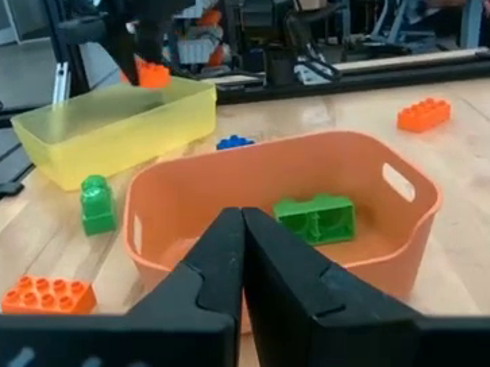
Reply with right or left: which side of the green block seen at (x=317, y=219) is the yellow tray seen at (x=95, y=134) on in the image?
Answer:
left
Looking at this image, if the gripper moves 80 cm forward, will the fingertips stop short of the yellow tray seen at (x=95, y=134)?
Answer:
no
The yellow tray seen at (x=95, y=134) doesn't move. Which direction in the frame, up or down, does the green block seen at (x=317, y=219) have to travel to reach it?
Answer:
up
